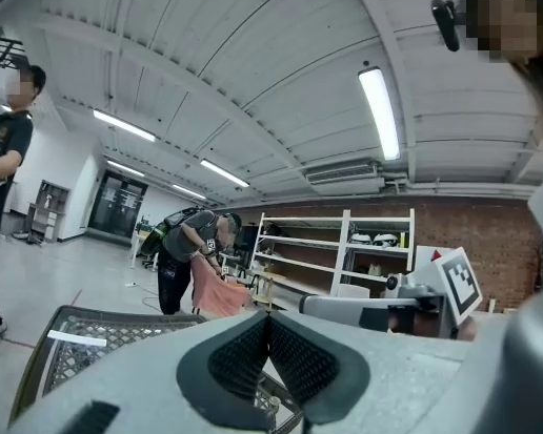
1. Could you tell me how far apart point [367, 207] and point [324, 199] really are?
1.01 meters
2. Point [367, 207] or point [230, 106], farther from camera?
point [367, 207]
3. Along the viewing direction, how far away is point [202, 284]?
1.50 meters
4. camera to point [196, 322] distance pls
0.59 meters
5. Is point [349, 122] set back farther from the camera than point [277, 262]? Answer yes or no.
no
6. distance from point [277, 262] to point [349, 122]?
3.26 meters
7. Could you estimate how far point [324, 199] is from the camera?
3.68 meters
